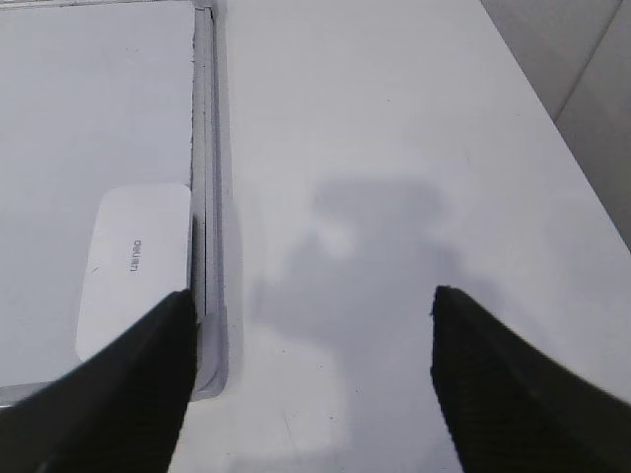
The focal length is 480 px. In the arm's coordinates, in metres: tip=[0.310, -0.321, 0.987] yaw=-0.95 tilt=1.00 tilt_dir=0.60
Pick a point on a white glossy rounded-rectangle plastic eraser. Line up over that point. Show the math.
White glossy rounded-rectangle plastic eraser: pixel (141, 238)
Where the gripper would land: (297, 443)
Offset right in the image ≈ -0.100 m
Offset up in the image ≈ 0.116 m
Image right, in the arm's axes = (cos(yaw), sin(yaw)) = (cos(-0.95), sin(-0.95)) = (0.582, -0.813)
Image up, in the arm's axes = (-sin(yaw), cos(yaw)) = (0.813, 0.582)
Move = offset right · image right + offset up · image up = -0.100 · (0.582, -0.813) + 0.116 · (0.813, 0.582) = (0.036, 0.149) m
Goal = tip + move = (0.310, -0.321) + (0.036, 0.149) = (0.346, -0.172) m
Distance to move = √(0.036² + 0.149²) = 0.153 m
Lined up before the move (within 0.02 m)? 0.153 ≥ 0.02, so no
